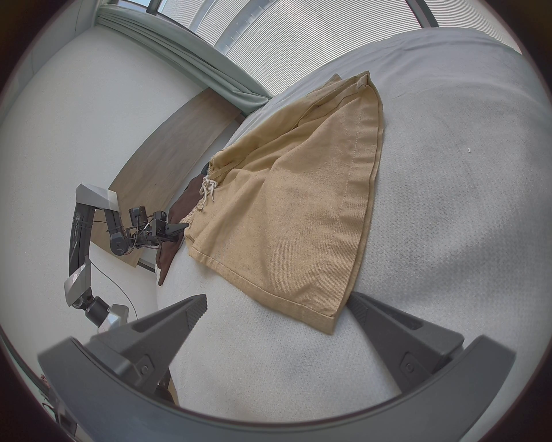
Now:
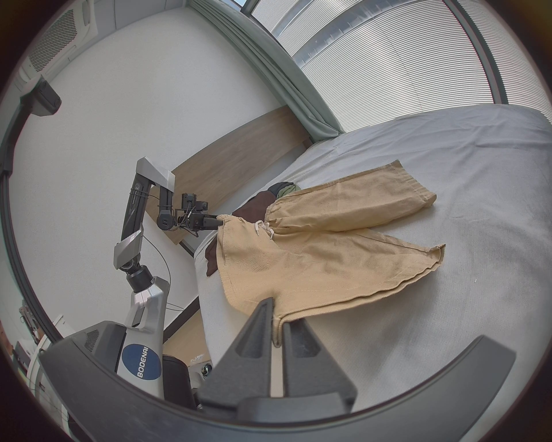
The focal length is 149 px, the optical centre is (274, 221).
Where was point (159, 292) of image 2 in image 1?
[117, 318]
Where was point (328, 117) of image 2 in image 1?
[253, 86]
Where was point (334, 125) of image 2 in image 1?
[262, 93]
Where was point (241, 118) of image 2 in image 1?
[163, 113]
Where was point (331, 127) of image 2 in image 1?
[259, 95]
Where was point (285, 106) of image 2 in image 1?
[207, 88]
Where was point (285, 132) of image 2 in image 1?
[213, 114]
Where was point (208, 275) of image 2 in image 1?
[160, 284]
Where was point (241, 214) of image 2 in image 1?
[176, 207]
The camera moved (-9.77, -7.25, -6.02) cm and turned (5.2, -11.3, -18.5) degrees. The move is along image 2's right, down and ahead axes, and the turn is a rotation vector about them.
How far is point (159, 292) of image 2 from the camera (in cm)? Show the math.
In image 1: (117, 318)
Lens distortion: too large to triangulate
Depth ~ 38.0 cm
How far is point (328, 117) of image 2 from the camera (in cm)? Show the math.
In image 1: (253, 86)
Lens distortion: too large to triangulate
Depth ~ 106.3 cm
